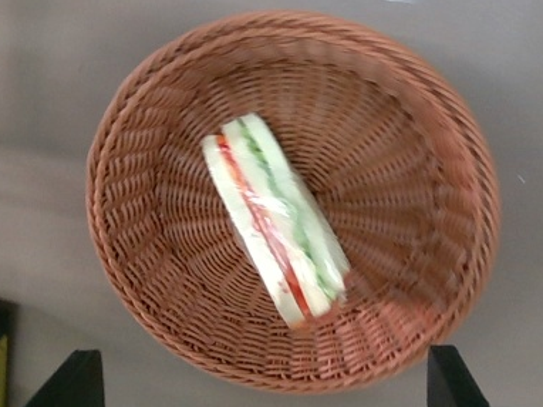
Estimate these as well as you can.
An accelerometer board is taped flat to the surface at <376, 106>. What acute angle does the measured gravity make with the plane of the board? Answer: 86 deg.
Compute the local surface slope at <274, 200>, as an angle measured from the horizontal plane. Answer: 48 deg.
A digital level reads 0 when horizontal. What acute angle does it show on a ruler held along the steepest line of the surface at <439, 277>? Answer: 60 deg.
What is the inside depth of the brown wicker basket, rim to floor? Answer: 45 millimeters.
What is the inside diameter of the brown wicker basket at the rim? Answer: 274 millimeters.
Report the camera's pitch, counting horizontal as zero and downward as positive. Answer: 66 deg.
